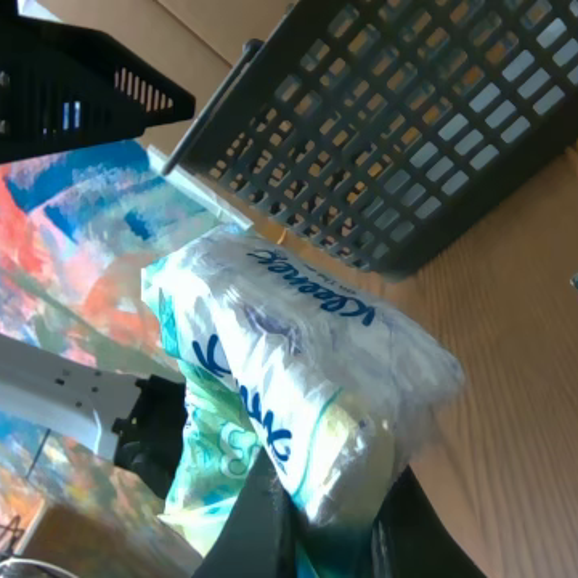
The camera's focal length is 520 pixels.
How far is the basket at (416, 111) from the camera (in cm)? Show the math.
True size: about 35.8 cm
Edge pixels: (190, 138), (575, 138)
Size in pixels = 575 - 190 = 385 px
Depth = focal length * true size / size in pixels = 520 * 35.8 / 385 = 48.4 cm
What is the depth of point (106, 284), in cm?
110.1
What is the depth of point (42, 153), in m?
0.248
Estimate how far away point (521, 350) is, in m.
0.380
